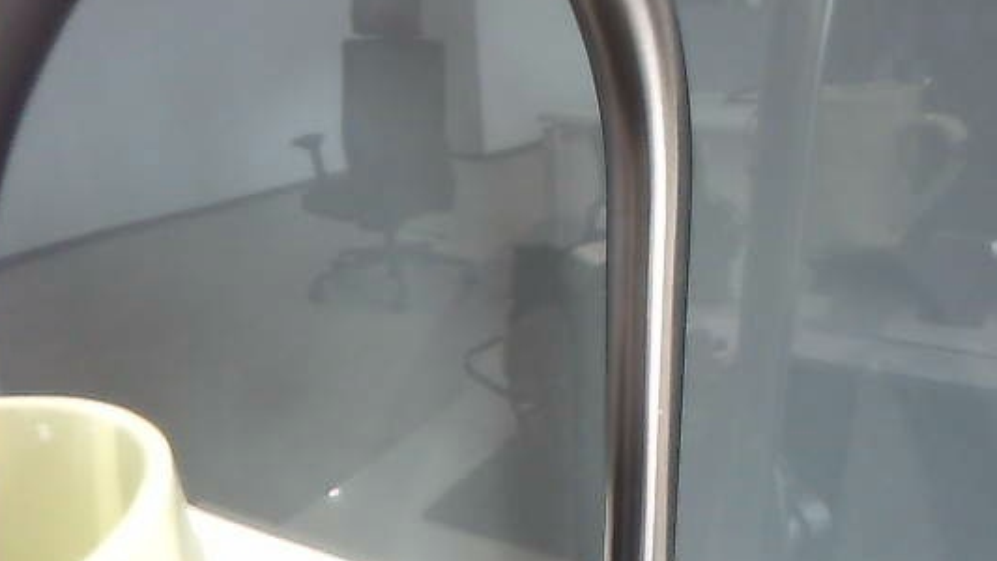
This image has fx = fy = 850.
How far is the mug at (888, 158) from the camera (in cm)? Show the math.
True size ~ 5.2 cm
Edges: (879, 249), (896, 83)
Size in pixels = sqrt((896 - 879)**2 + (249 - 83)**2) = 167 px
Depth = focal length * true size / size in pixels = 850 * 5.2 / 167 = 26.5 cm
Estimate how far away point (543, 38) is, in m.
0.312
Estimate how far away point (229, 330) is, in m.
0.450
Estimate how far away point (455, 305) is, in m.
0.376
